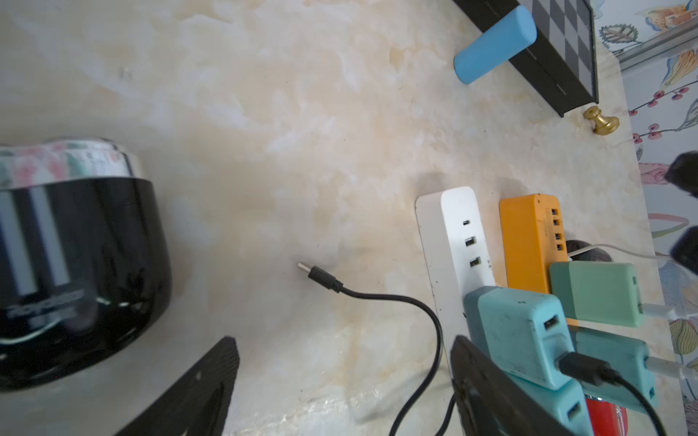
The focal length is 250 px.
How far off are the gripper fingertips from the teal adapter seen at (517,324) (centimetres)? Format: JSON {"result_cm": 9.8}
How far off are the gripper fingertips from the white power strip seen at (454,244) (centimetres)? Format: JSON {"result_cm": 10.5}
